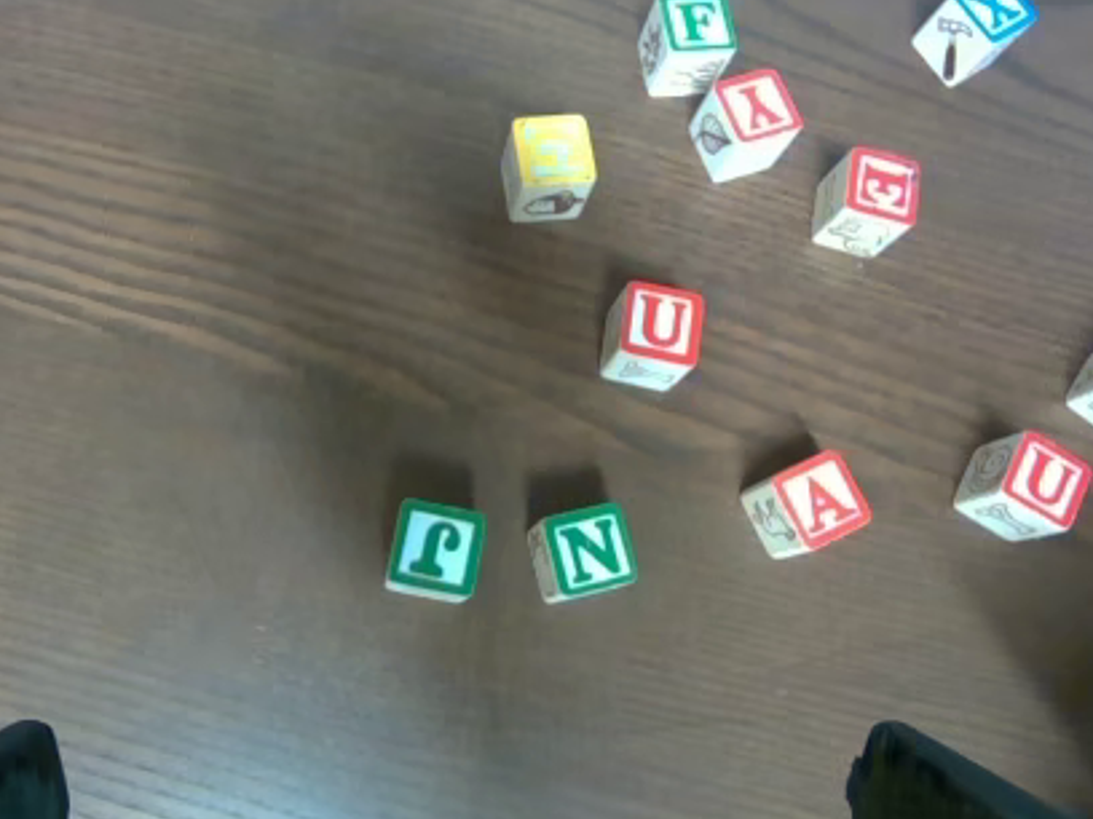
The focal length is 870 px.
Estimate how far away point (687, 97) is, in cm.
38.9
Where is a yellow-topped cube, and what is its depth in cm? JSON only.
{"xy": [547, 169], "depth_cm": 34.2}
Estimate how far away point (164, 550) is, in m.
0.324
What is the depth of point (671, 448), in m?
0.352
